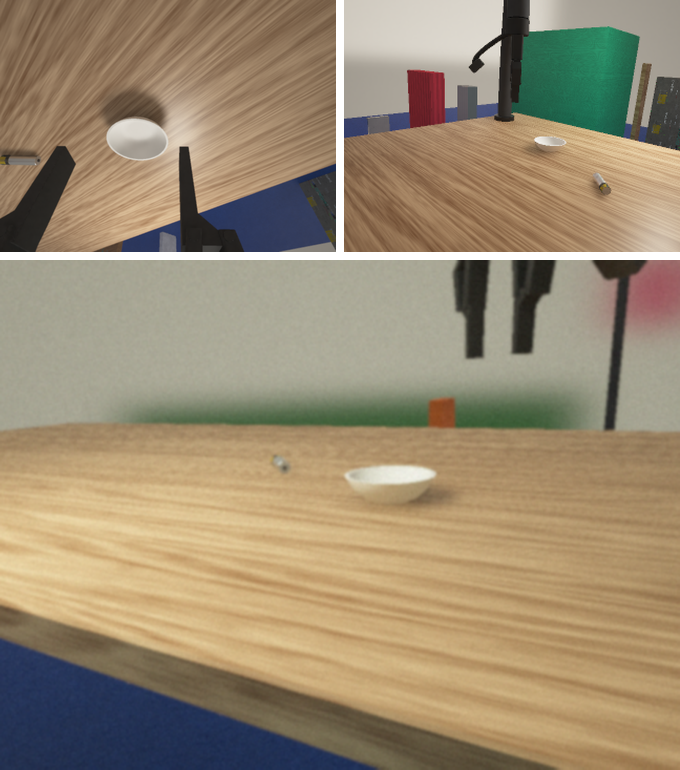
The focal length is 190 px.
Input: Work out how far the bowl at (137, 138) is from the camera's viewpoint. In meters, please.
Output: roughly 0.321 m
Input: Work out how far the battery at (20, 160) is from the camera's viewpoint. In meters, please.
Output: roughly 0.345 m
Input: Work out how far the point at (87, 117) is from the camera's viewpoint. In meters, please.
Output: roughly 0.293 m
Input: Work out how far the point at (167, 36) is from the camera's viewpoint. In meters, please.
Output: roughly 0.212 m
